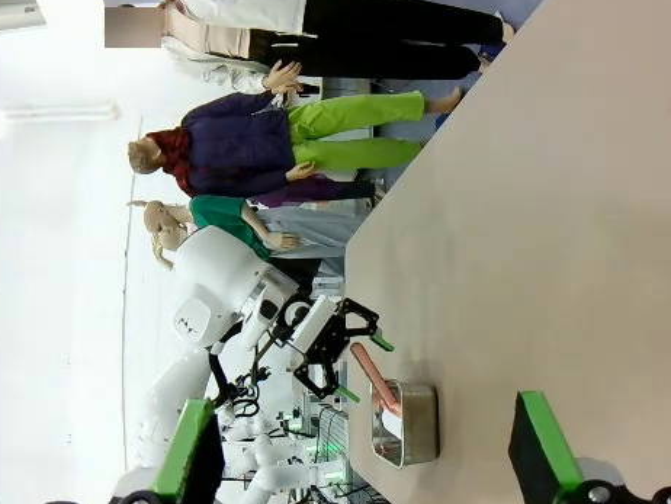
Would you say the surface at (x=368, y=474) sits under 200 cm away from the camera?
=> yep
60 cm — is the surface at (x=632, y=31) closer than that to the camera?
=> yep
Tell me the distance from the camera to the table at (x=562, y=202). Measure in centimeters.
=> 43 cm
